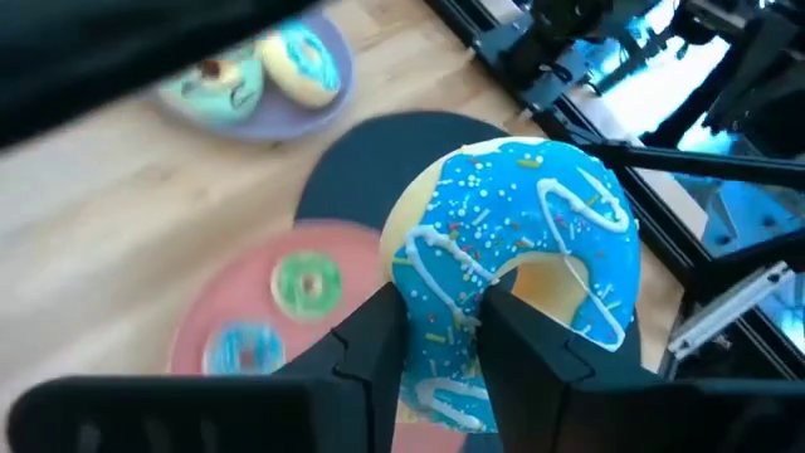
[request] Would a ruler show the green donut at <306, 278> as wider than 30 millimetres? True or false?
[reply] True
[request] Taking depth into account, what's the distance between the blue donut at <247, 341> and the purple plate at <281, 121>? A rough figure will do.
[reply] Approx. 187 millimetres
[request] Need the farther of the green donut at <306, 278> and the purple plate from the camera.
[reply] The purple plate
